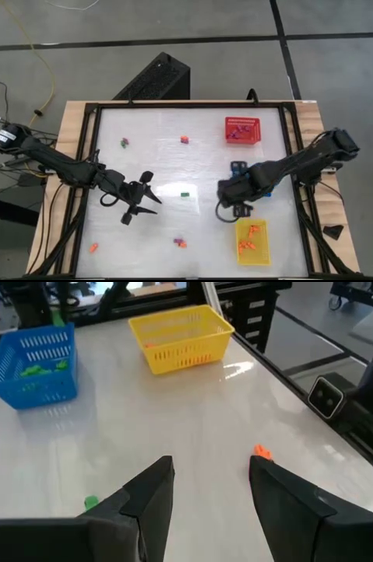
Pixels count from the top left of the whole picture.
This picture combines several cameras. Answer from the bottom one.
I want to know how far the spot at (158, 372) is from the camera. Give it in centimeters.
about 41.7 cm
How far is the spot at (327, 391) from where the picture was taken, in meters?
about 0.330 m
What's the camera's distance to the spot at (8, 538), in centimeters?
about 3.7 cm
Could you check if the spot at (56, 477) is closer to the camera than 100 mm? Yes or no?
no
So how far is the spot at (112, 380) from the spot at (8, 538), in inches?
about 15.5 in
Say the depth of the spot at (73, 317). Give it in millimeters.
about 537 mm
